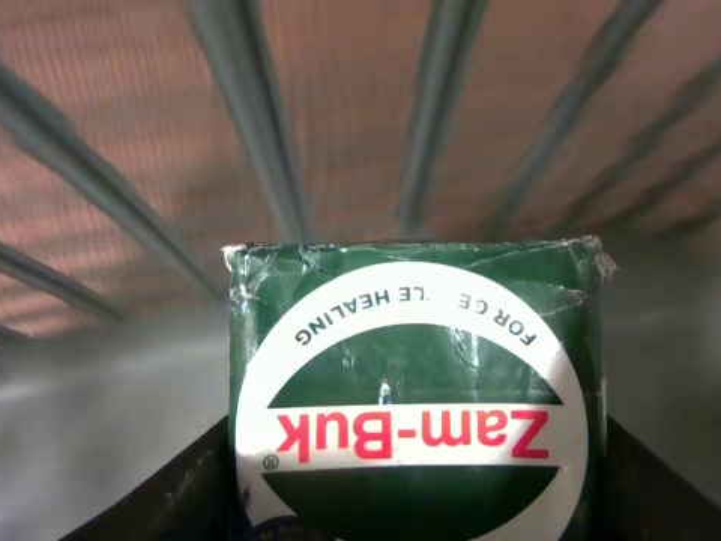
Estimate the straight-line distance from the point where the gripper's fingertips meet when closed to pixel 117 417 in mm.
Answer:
153

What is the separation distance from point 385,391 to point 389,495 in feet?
0.051

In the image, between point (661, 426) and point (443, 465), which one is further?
point (661, 426)

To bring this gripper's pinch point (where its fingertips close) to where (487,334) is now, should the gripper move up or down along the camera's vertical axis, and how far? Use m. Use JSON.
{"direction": "up", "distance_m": 0.024}

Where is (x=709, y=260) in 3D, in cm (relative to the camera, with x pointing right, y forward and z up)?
(16.0, 20.9, 0.4)

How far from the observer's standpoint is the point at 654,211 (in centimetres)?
20.7

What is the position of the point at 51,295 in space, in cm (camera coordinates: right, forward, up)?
(-9.6, 16.0, -0.8)

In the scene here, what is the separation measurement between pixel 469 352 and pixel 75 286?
135mm

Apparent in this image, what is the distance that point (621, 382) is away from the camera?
0.212 meters

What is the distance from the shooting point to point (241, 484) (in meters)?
0.076

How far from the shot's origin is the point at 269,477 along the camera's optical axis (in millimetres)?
75

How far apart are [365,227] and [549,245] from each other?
104mm

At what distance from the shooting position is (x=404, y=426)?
2.93 inches

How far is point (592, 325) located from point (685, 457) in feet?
0.605

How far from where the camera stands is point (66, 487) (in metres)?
0.199

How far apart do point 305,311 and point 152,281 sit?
11.0 centimetres

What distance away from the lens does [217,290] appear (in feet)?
0.627

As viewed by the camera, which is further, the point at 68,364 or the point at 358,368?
the point at 68,364

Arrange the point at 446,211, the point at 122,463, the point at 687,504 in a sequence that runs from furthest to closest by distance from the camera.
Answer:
the point at 122,463 → the point at 446,211 → the point at 687,504

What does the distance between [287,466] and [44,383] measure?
17.4cm

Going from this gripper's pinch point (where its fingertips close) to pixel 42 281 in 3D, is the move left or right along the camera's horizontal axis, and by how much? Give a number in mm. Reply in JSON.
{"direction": "left", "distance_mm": 100}

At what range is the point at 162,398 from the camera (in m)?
0.206

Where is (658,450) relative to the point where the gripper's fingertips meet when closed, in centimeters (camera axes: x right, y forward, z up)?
(12.6, 11.1, -4.7)

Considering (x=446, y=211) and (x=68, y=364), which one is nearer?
(x=446, y=211)

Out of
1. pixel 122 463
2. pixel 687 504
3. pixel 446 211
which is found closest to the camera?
pixel 687 504

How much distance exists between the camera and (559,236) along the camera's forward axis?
232mm

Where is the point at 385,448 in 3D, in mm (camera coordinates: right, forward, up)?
(4, 74, -27)
